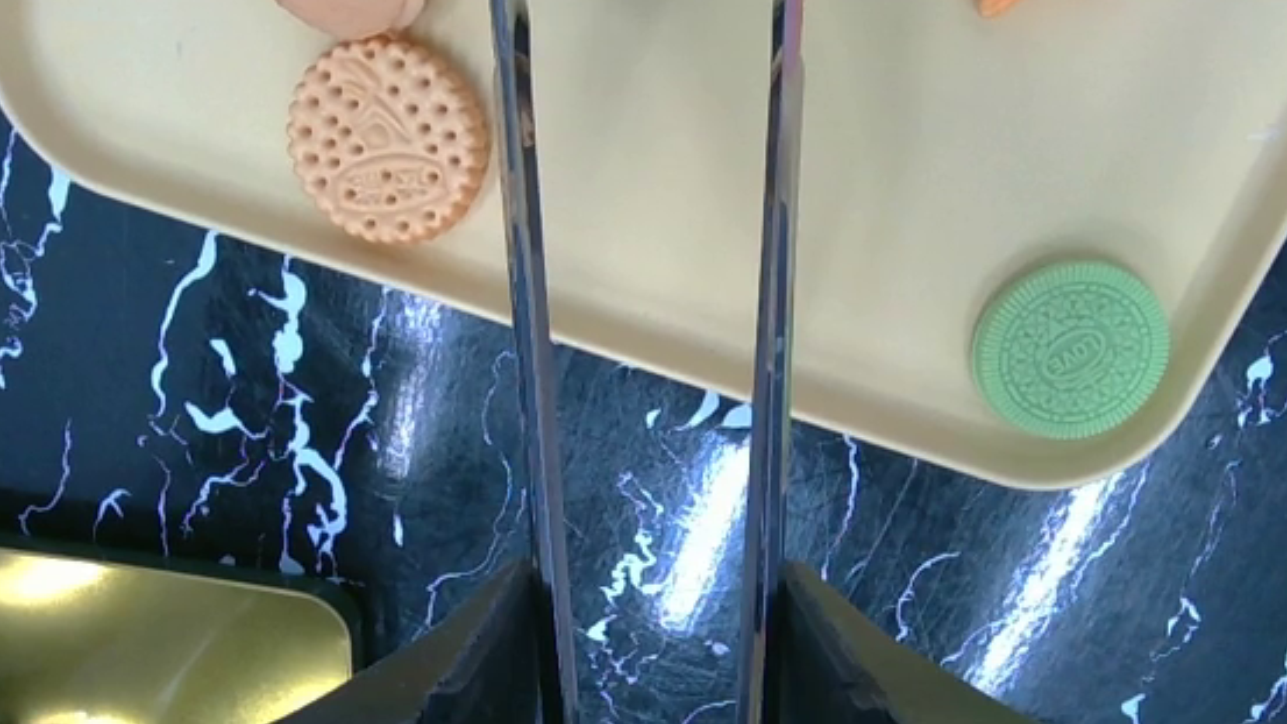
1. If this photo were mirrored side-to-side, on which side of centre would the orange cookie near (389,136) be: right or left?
right
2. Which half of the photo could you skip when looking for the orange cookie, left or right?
right
